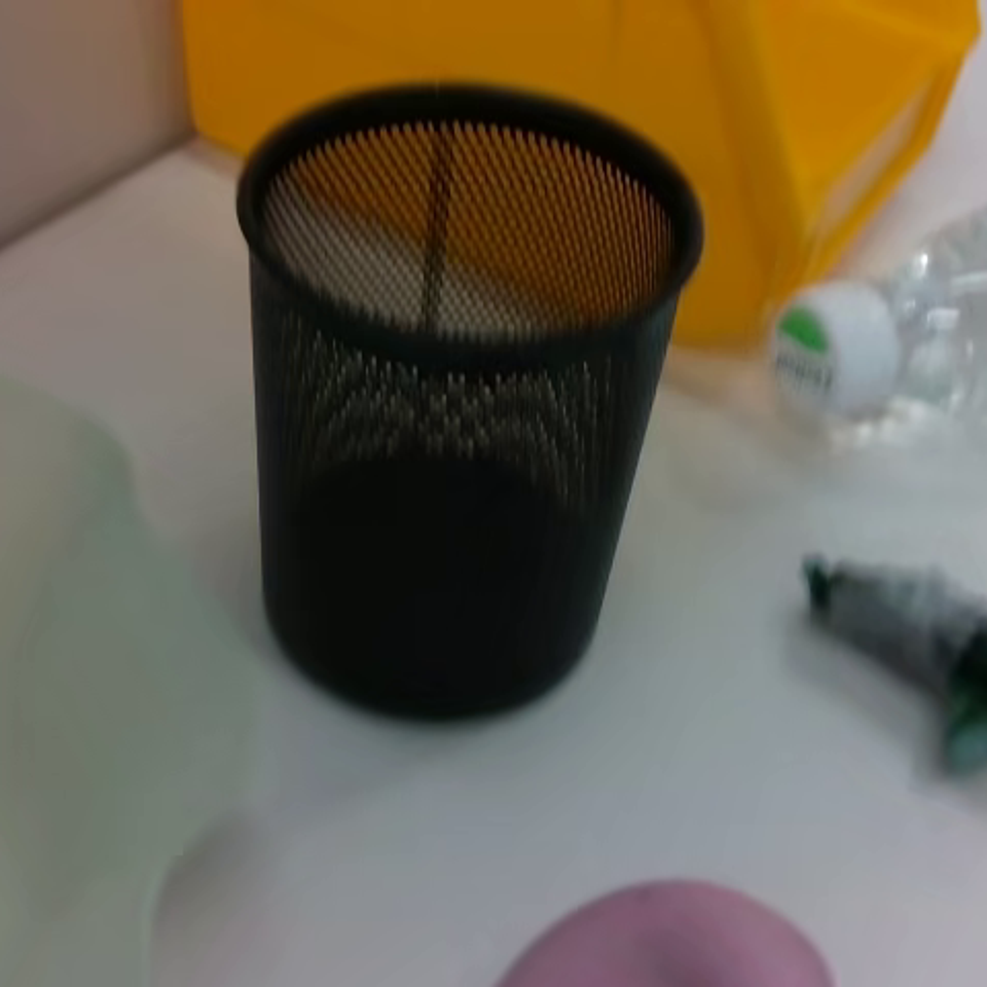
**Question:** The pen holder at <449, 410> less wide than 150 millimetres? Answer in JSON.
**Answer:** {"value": true}

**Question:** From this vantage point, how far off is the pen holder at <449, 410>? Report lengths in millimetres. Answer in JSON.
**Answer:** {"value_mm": 207}

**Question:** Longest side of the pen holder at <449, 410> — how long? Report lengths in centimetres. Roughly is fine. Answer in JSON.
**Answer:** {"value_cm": 13}

